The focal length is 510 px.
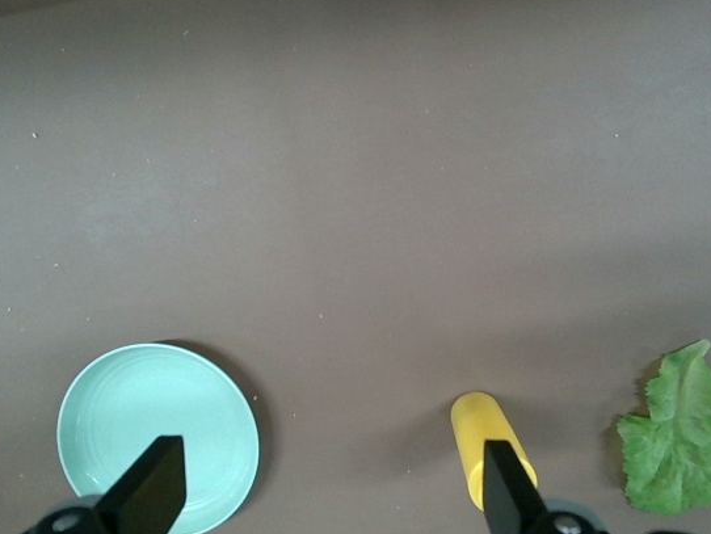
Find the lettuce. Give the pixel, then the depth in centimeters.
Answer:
(682,437), 46.0 centimeters

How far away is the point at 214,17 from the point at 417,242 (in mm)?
279

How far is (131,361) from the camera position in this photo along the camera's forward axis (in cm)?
49.7

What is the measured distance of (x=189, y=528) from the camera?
504mm

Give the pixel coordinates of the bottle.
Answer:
(476, 454)

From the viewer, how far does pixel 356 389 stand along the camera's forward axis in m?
0.494

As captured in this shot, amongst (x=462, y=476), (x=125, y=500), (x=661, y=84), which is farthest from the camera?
(x=462, y=476)

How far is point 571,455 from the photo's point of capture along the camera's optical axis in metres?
0.484

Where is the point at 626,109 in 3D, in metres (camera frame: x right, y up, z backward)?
(0.243, 0.141, -0.444)

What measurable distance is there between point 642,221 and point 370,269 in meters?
0.253

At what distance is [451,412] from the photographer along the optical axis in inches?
18.91

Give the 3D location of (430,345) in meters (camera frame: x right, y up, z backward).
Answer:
(0.072, -0.075, -0.483)

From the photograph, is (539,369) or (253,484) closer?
(539,369)

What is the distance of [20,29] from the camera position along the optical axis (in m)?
0.486

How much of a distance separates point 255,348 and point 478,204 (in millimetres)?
254

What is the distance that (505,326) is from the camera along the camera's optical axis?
0.475 metres

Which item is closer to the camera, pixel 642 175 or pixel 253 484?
pixel 642 175

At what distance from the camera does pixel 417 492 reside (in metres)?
0.501

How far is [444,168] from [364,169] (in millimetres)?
74
